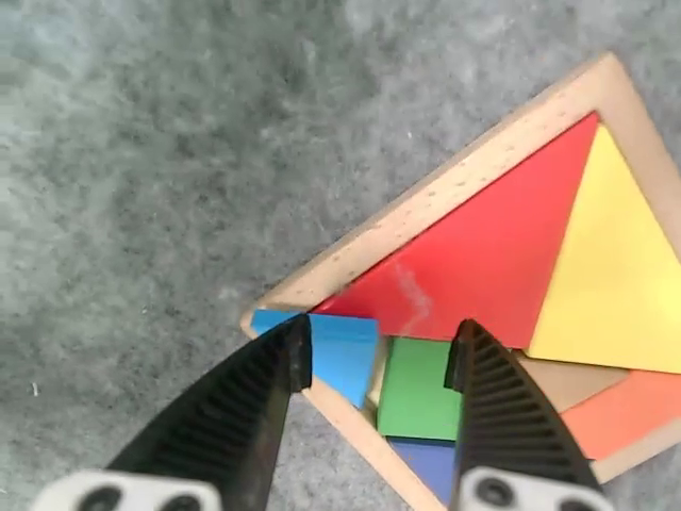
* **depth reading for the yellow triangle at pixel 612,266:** 5.4 inches
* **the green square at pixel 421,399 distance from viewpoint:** 6.0 inches
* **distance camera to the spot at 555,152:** 5.0 inches
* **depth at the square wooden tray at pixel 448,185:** 5.2 inches
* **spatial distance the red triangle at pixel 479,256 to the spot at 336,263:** 1.6 inches
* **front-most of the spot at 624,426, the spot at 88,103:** the spot at 88,103
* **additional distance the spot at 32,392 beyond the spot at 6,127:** 1.0 inches
